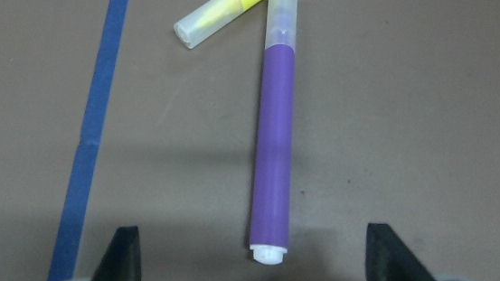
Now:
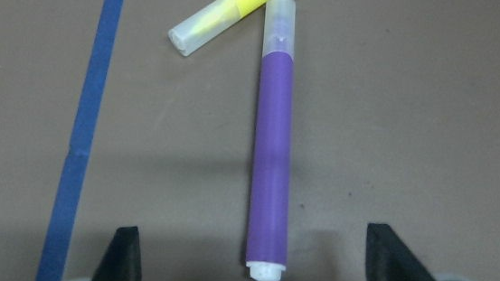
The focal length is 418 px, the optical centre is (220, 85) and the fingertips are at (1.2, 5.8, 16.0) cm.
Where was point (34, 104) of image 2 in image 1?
[46, 96]
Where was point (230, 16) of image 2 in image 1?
[233, 9]
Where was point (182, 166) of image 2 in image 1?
[188, 156]
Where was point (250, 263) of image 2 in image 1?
[254, 246]
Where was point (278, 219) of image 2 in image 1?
[279, 205]
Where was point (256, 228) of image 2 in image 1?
[259, 213]
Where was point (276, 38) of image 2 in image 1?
[278, 31]
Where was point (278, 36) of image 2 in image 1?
[281, 29]
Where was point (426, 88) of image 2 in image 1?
[424, 78]
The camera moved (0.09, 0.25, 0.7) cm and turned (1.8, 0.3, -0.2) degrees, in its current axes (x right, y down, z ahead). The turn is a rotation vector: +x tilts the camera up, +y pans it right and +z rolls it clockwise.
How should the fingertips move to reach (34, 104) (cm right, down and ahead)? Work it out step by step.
Match in image 1: (46, 96)
Lens distortion: small
With the camera's turn undone = (46, 96) rotated by (-1.8, -0.3, 0.2) degrees = (43, 109)
Parallax in x = 43 - 34 = 9 px, too small to triangulate
Estimated depth: about 19.1 cm
Right of the camera = (x - centre x) * depth / focal length = (34 - 220) * 19.1 / 418 = -8.5 cm
Down from the camera = (y - centre y) * depth / focal length = (104 - 85) * 19.1 / 418 = 0.9 cm
Offset = (right, down, depth) - fingertips = (-8.5, 0.9, 19.1) - (1.2, 5.8, 16.0) = (-9.7, -4.9, 3.1) cm
Is that point where the fingertips would close? no
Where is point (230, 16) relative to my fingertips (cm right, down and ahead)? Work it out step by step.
Match in image 1: (233, 9)
Lens distortion: small
With the camera's turn undone = (233, 9) rotated by (-1.8, -0.3, 0.2) degrees = (231, 23)
Parallax in y = 23 - 16 = 7 px, too small to triangulate
Estimated depth: about 20.9 cm
Right of the camera = (x - centre x) * depth / focal length = (230 - 220) * 20.9 / 418 = 0.5 cm
Down from the camera = (y - centre y) * depth / focal length = (16 - 85) * 20.9 / 418 = -3.4 cm
Offset = (right, down, depth) - fingertips = (0.5, -3.4, 20.9) - (1.2, 5.8, 16.0) = (-0.7, -9.2, 4.9) cm
Is that point where the fingertips would close? no
